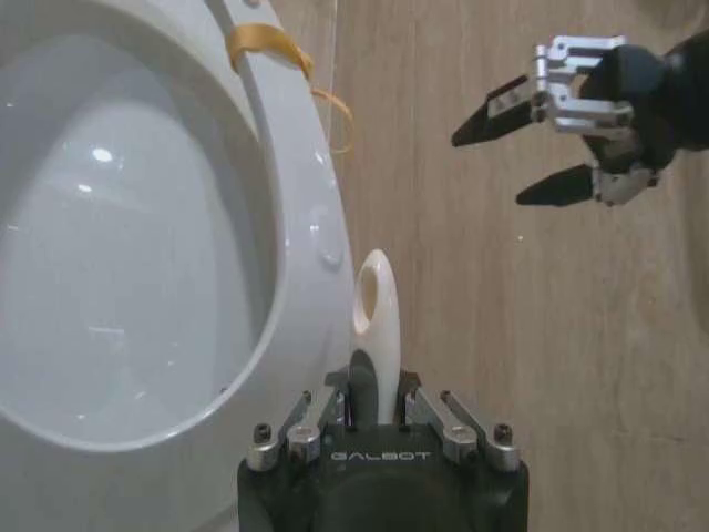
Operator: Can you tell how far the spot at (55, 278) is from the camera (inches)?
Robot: 10.5 inches
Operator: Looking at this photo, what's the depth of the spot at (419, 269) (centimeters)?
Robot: 67.5 centimeters
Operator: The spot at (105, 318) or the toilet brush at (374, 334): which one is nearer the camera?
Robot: the toilet brush at (374, 334)
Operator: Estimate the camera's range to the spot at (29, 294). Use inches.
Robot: 10.0 inches
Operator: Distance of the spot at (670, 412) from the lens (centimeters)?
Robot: 41.8 centimeters
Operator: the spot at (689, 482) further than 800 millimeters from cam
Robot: no
